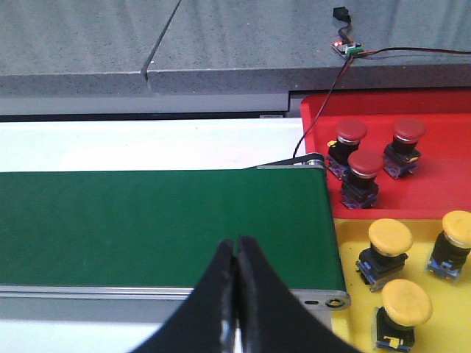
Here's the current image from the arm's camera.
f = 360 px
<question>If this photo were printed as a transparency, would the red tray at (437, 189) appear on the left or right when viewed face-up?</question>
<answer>right</answer>
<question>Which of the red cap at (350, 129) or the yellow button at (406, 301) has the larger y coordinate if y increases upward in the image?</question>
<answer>the red cap</answer>
